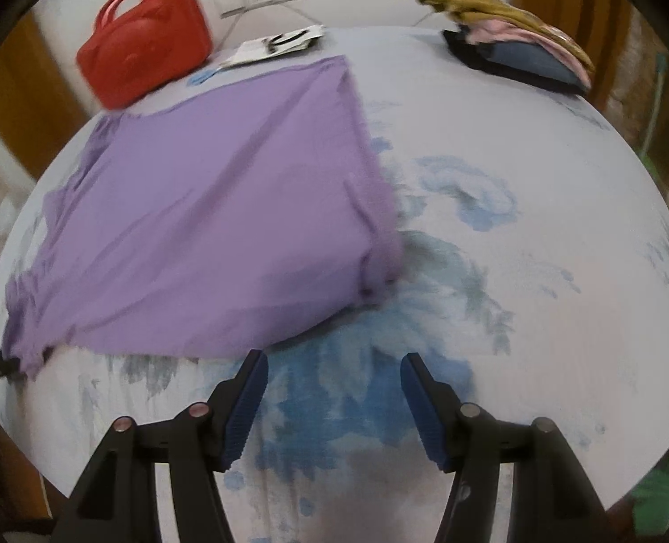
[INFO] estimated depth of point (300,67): 32.6 cm
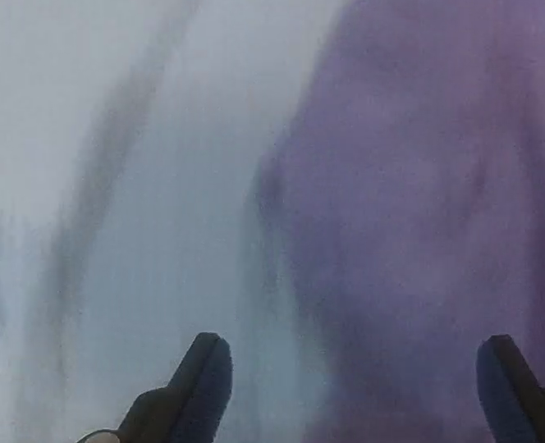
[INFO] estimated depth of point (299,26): 21.5 cm
